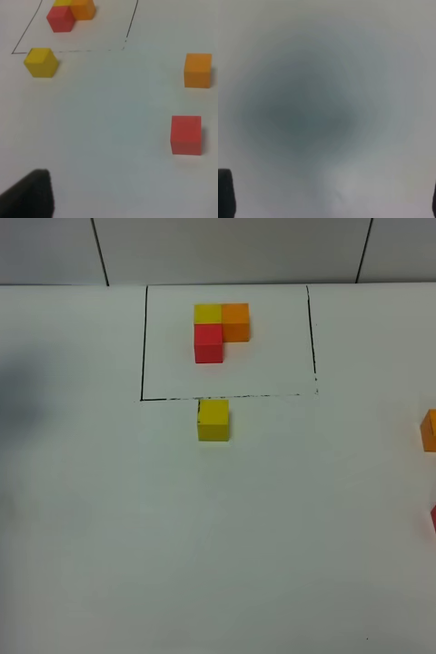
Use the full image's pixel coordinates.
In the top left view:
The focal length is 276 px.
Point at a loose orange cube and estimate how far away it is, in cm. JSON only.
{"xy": [198, 70], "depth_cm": 42.9}
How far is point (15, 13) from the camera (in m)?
0.70
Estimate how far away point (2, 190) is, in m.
0.40
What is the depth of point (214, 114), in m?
0.42
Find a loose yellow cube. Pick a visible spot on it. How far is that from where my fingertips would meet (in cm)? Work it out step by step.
Where the fingertips would meet: pixel (147, 178), depth ≈ 12.0 cm
Loose yellow cube: pixel (41, 62), depth ≈ 49.9 cm
Ahead = object depth − fingertip depth = 49.9 − 12.0 = 37.9 cm
Right of the fingertips ≈ -18.3 cm
Down from the fingertips ≈ -11.4 cm
Distance = √(ahead² + right² + down²) = √(37.9² + (-18.3)² + (-11.4)²) = 43.6 cm
